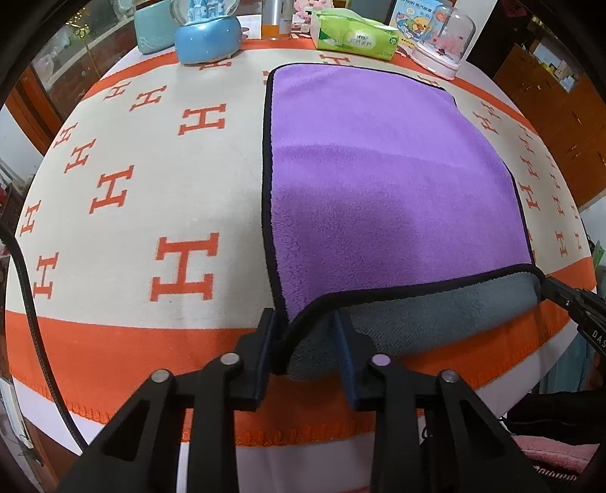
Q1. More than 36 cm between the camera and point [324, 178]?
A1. no

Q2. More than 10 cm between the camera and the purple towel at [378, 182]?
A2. yes

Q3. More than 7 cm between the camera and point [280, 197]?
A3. yes

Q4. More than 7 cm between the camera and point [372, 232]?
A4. yes

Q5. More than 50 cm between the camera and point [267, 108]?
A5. no

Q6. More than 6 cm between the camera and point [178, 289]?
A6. yes

